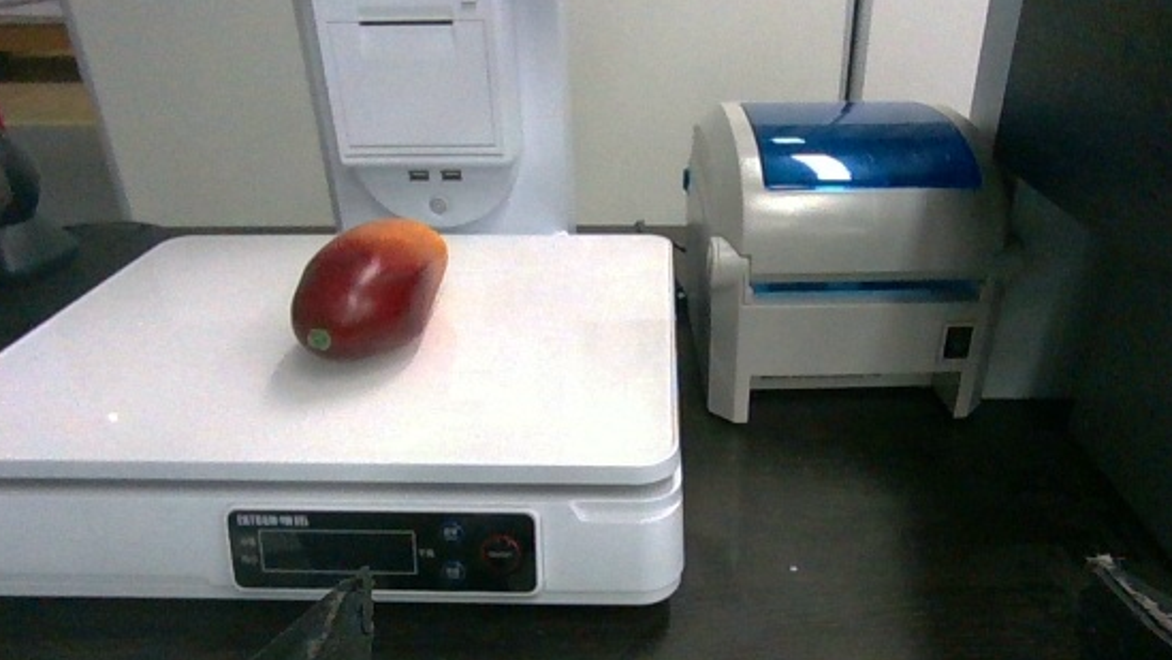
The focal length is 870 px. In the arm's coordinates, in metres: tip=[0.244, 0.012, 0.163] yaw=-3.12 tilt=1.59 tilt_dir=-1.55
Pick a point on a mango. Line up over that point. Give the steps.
Mango: pixel (368, 289)
Spot straight below the gripper: below the image
Error right in the image ≈ -0.138 m
Error up in the image ≈ 0.300 m
Image right, in the arm's axes = (cos(yaw), sin(yaw)) = (cos(-3.12), sin(-3.12)) = (-1.000, -0.022)
Image up, in the arm's axes = (-sin(yaw), cos(yaw)) = (0.022, -1.000)
Move = error right · image right + error up · image up = -0.138 · (-1.000, -0.022) + 0.300 · (0.022, -1.000) = (0.145, -0.297) m
Target = tip + move = (0.244, 0.012) + (0.145, -0.297) = (0.389, -0.285) m
Distance to move = √(0.145² + (-0.297)²) = 0.331 m
Lined up before the move (within 0.02 m)? 0.331 ≥ 0.02, so no
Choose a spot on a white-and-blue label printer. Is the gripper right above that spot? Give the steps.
White-and-blue label printer: pixel (852, 250)
Spot straight below the gripper: below the image
Error right in the image ≈ 0.109 m
Error up in the image ≈ 0.394 m
Image right, in the arm's axes = (cos(yaw), sin(yaw)) = (cos(-3.12), sin(-3.12)) = (-1.000, -0.022)
Image up, in the arm's axes = (-sin(yaw), cos(yaw)) = (0.022, -1.000)
Move = error right · image right + error up · image up = 0.109 · (-1.000, -0.022) + 0.394 · (0.022, -1.000) = (-0.100, -0.396) m
Target = tip + move = (0.244, 0.012) + (-0.100, -0.396) = (0.144, -0.384) m
Distance to move = √((-0.100)² + (-0.396)²) = 0.408 m
Lined up (within 0.02 m)? 0.408 ≥ 0.02, so no
